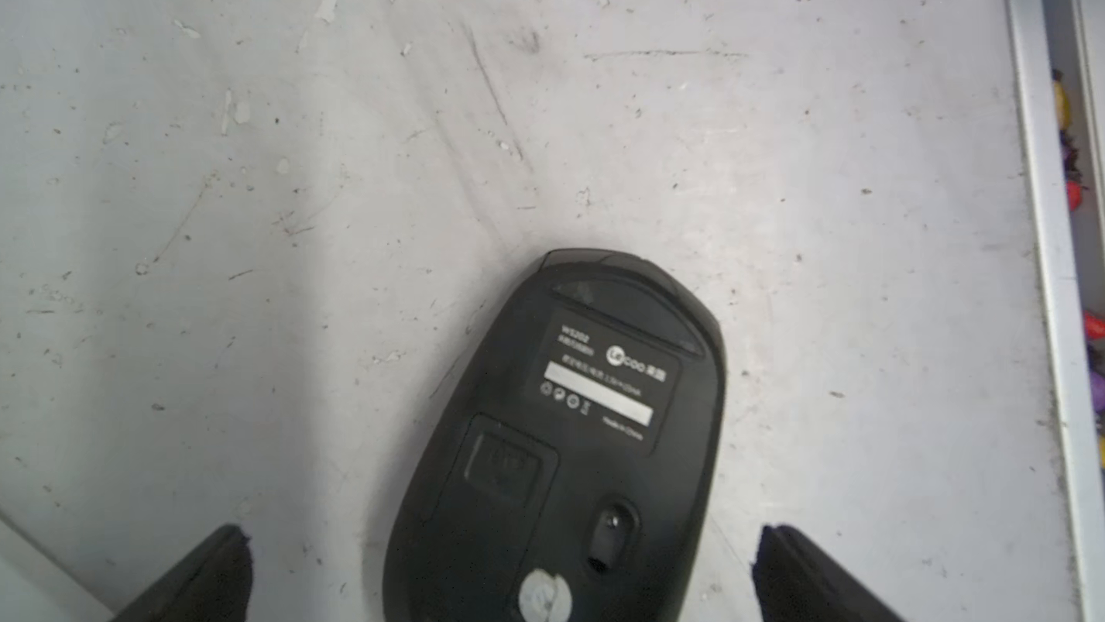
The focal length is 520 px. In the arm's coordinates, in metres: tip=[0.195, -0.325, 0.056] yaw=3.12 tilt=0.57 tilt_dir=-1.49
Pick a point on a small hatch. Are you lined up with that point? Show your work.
Small hatch: pixel (503, 466)
Going straight down, the gripper lands at: (517, 529)
Offset right in the picture ~ -0.003 m
Offset up in the picture ~ 0.012 m
Picture right, in the arm's axes = (cos(yaw), sin(yaw)) = (cos(3.12), sin(3.12)) = (-1.000, 0.022)
Picture up, in the arm's axes = (-sin(yaw), cos(yaw)) = (-0.022, -1.000)
Move = offset right * picture right + offset up * picture up = -0.003 * (-1.000, 0.022) + 0.012 * (-0.022, -1.000) = (0.003, -0.012) m
New position = tip + move = (0.195, -0.325) + (0.003, -0.012) = (0.198, -0.337) m
Length of the move = sqrt(0.003**2 + (-0.012)**2) = 0.012 m
Lined up (within 0.02 m)? 0.012 < 0.02, so yes
